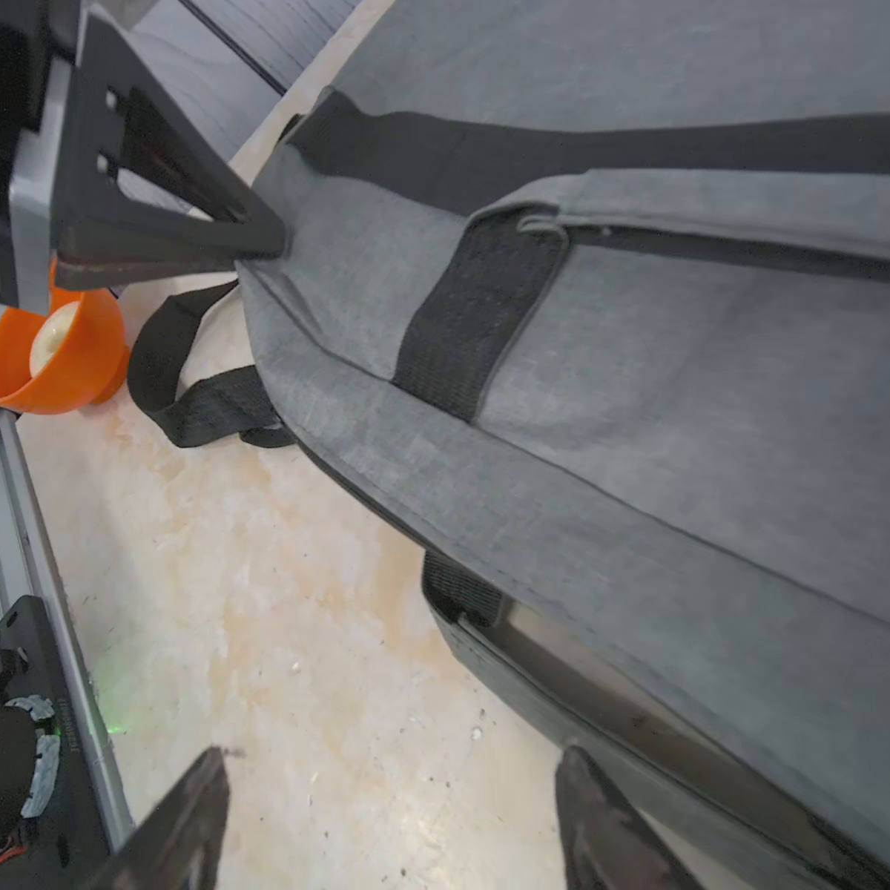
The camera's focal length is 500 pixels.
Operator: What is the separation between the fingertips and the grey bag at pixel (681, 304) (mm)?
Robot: 113 millimeters, roughly.
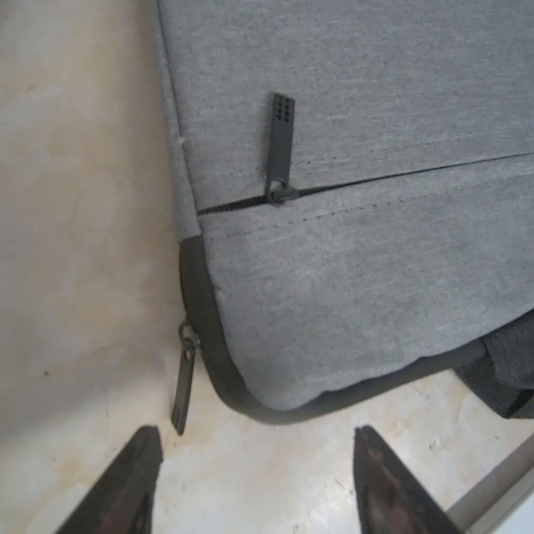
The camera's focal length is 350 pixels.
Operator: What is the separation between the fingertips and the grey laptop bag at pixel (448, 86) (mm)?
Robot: 142 millimeters, roughly.
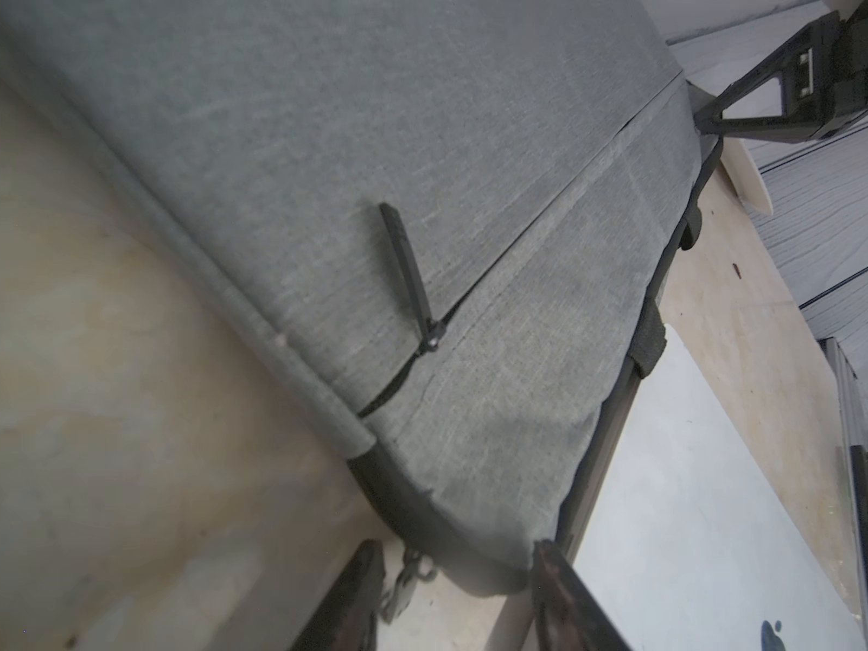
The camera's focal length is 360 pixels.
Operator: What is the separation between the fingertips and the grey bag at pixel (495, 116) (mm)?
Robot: 124 millimeters, roughly.
